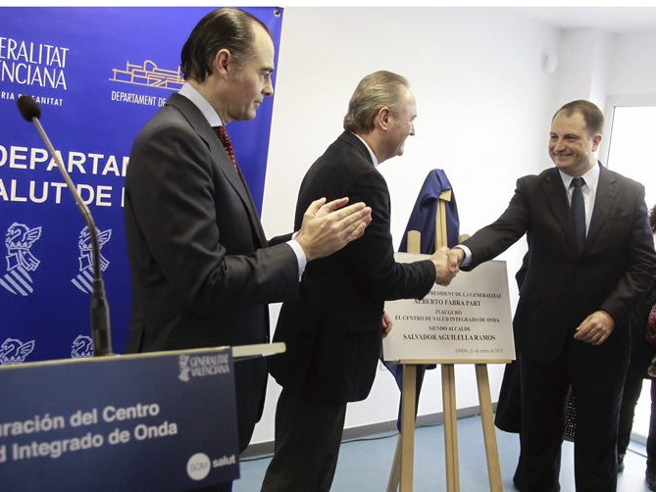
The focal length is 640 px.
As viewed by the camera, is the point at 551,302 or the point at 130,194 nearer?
the point at 130,194

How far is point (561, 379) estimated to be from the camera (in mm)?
2734

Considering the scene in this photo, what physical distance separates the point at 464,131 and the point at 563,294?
1843 mm

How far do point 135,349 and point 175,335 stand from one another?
0.12 metres

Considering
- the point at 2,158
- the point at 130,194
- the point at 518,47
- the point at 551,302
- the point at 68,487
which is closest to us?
the point at 68,487

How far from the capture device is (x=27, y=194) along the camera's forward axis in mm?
2162

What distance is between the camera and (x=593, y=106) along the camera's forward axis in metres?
2.68

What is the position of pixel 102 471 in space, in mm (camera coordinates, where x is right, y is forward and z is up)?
(-303, 854, -304)

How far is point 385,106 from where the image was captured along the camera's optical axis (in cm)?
204

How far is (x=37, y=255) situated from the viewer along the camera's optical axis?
220cm

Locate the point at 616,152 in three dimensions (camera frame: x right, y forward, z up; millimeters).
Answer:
(2175, 4816, 706)

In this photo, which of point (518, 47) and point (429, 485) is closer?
point (429, 485)

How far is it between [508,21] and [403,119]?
2.69 metres

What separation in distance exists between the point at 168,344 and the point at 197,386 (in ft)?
1.58

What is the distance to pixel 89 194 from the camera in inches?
90.1

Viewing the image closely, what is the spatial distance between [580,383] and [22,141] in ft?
7.61

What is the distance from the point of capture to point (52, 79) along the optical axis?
2.17 metres

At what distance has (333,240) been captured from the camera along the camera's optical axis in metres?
1.49

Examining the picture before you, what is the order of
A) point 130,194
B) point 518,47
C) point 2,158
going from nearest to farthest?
point 130,194
point 2,158
point 518,47

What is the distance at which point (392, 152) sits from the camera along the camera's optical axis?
2.13 m

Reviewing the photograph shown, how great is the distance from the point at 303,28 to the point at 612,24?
2385mm

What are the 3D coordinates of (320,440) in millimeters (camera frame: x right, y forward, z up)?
(-25, 1994, -609)
